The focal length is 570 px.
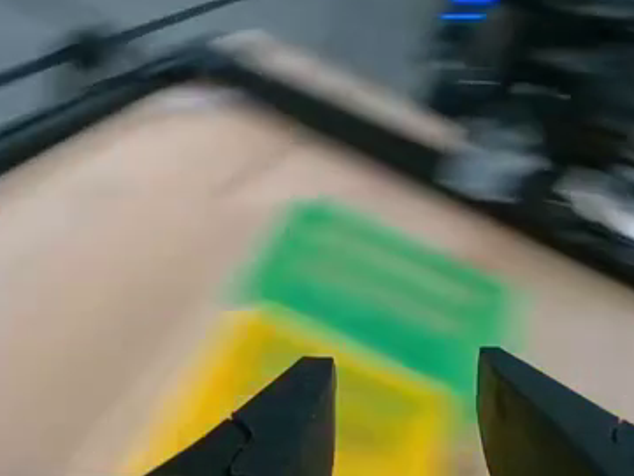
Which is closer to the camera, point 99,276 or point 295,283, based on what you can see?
point 99,276

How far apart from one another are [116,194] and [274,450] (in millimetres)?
365

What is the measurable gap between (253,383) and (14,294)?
0.14 meters

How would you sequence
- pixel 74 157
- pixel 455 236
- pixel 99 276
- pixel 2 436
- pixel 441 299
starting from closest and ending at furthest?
pixel 2 436 < pixel 99 276 < pixel 441 299 < pixel 74 157 < pixel 455 236

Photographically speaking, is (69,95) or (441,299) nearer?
(441,299)

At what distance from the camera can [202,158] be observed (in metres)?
0.47

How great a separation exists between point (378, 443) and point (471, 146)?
1.290ft

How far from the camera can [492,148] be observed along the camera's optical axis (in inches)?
23.05

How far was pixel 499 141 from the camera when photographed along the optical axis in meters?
0.58

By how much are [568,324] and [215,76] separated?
0.39m

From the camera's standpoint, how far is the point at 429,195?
0.54m

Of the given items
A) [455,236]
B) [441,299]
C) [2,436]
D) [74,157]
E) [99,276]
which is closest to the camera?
[2,436]

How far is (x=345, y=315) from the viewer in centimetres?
37.7

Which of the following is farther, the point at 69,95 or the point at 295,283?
the point at 69,95

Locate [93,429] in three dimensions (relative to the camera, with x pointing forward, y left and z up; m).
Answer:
(0.265, 0.103, -0.089)

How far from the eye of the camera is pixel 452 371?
359mm

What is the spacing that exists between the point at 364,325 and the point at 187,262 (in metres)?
0.12

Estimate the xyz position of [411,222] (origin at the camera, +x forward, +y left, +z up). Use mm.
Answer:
(493, -83, 13)

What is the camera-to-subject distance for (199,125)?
504 mm

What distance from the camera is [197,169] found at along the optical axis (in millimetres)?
452

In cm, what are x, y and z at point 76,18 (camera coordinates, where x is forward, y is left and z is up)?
(252.8, 102.0, 93.3)

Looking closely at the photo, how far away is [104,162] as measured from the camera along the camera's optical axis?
42.4cm

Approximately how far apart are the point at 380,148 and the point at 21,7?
244.7 cm
